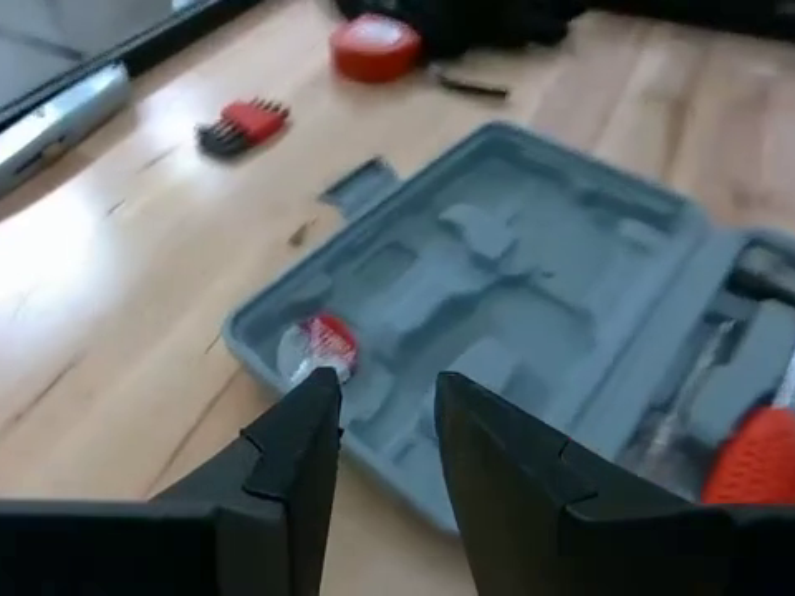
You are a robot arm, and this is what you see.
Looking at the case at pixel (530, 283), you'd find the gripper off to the left in this shot.
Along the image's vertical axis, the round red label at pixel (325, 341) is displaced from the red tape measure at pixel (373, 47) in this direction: down.
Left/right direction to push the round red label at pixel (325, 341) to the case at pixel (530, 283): right.
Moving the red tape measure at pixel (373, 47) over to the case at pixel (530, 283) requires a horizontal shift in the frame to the right.
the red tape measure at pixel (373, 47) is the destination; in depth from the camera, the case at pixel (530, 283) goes farther
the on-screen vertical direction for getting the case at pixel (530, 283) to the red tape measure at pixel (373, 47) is up
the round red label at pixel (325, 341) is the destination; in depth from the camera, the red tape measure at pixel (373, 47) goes closer
